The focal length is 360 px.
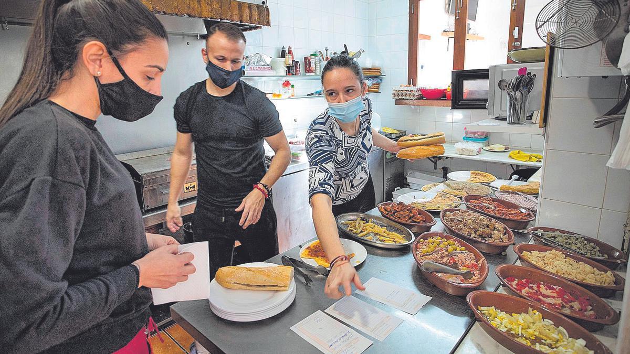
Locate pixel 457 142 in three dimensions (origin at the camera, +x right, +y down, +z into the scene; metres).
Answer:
(1.82, -0.44, 4.66)

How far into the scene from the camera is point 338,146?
205cm

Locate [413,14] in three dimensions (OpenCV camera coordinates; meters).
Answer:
(1.36, -2.24, 5.03)

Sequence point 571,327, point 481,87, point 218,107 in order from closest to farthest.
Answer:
point 571,327 → point 218,107 → point 481,87

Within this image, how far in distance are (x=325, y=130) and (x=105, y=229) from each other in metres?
1.23

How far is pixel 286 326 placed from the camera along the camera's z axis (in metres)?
1.23

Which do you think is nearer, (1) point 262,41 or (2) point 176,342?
(2) point 176,342

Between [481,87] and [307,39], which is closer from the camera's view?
[481,87]

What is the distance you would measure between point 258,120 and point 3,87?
5.76ft

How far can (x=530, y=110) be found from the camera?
2.00m

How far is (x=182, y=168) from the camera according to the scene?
7.44ft

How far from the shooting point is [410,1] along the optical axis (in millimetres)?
5004

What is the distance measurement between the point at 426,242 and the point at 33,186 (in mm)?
1441

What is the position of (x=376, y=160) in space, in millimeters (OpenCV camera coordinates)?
(801, -218, 4738)

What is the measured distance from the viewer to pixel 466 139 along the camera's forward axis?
4.74 metres

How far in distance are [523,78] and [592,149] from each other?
0.49 metres

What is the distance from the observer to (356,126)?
215cm

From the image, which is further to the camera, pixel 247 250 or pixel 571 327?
pixel 247 250

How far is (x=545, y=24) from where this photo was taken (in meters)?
1.39

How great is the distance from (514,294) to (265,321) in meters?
0.89

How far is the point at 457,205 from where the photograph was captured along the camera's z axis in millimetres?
2227

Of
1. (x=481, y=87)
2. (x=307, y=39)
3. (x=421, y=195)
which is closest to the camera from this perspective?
(x=421, y=195)

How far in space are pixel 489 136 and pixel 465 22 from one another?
1.48 meters
